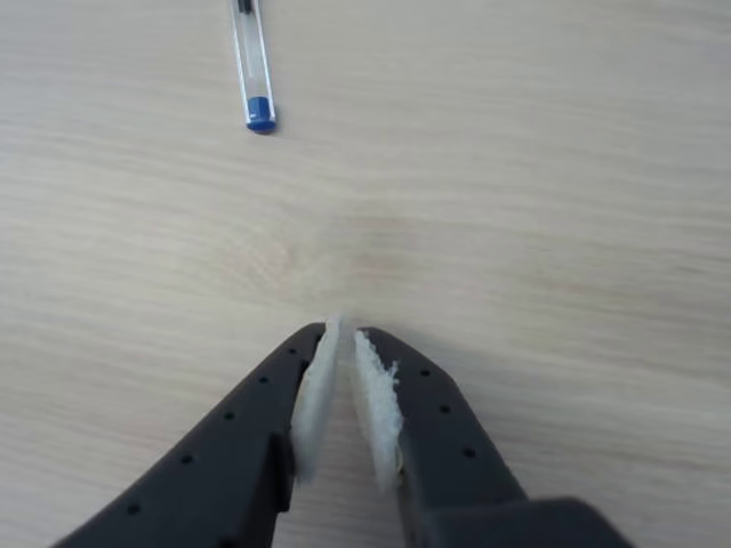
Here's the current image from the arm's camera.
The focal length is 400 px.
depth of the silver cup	No silver cup in view.
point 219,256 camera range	134 mm.
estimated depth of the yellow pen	Not in this picture.
